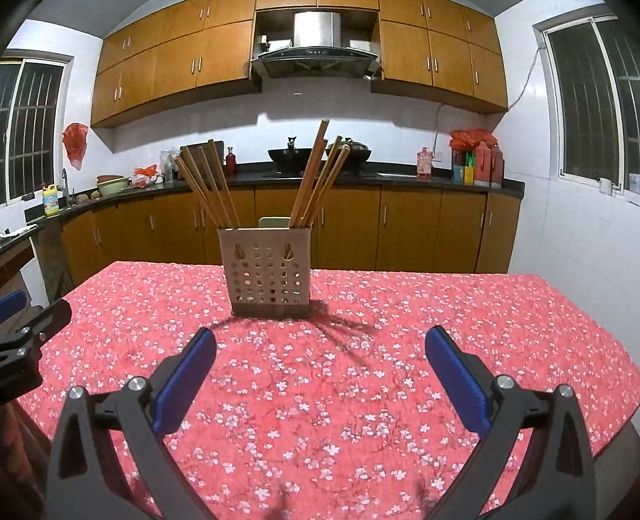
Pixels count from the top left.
**I wonder if point (x=108, y=261) is further away from the camera than the table at (x=528, y=346).
Options: Yes | No**
Yes

**I wonder if the chopsticks at (x=310, y=176) is further away from the camera than point (x=279, y=91).
Options: Yes | No**
No

**I wonder if point (x=419, y=372) is further away from the camera than point (x=159, y=316).
Options: Yes | No**
No

**I wonder if point (x=126, y=190) is further away from the camera than point (x=469, y=68).
Options: Yes | No**
Yes

**Can you measure the chopsticks at (x=310, y=176) to the table at (x=528, y=346)?
Options: 0.41 m | 0.66 m | 1.07 m | 0.25 m**
0.41 m

**Distance of point (x=261, y=115) from the lens?
Options: 1.77 m | 3.20 m**
1.77 m

